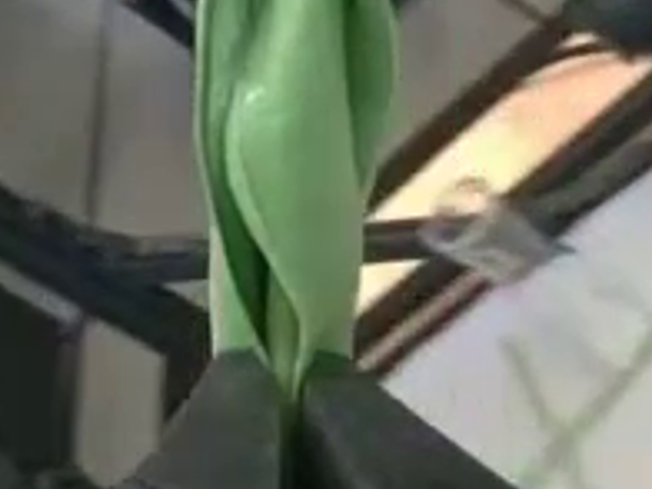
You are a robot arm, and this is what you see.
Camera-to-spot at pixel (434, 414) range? About 0.732m.
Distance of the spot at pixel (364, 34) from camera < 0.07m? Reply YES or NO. NO.
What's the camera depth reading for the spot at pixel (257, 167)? About 0.101m.
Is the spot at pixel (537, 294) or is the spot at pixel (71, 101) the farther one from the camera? The spot at pixel (71, 101).
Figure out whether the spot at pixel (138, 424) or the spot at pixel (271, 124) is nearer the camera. The spot at pixel (271, 124).
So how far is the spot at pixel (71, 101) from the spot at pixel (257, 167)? About 4.584m.
